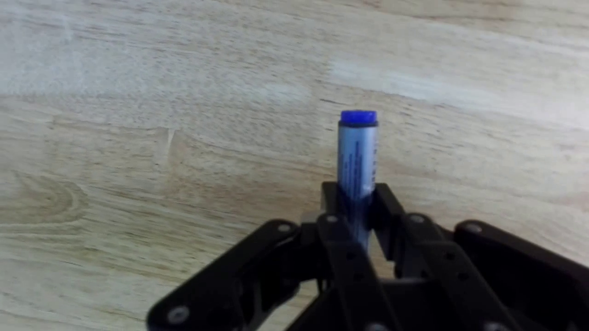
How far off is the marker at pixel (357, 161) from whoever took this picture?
15.6 centimeters

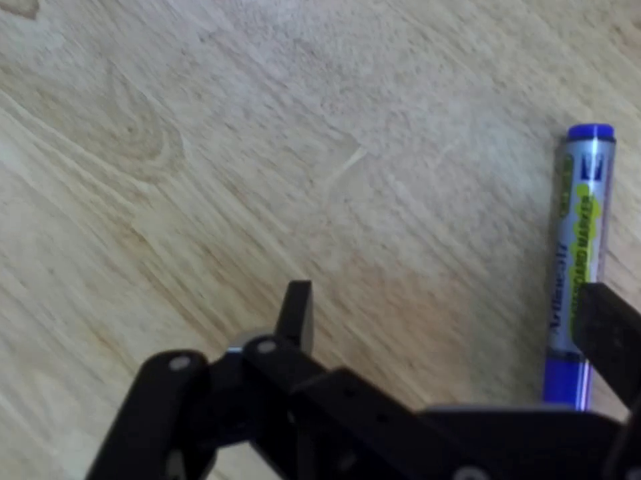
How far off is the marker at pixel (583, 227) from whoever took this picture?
18.4 centimeters

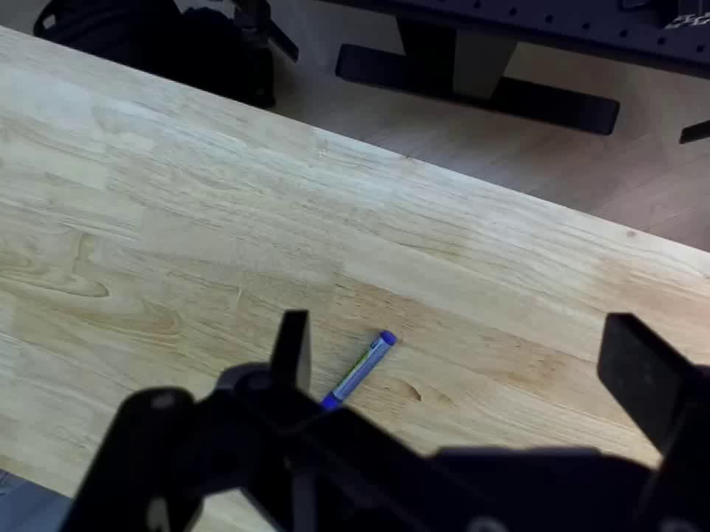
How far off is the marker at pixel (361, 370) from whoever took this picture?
57.1 centimeters

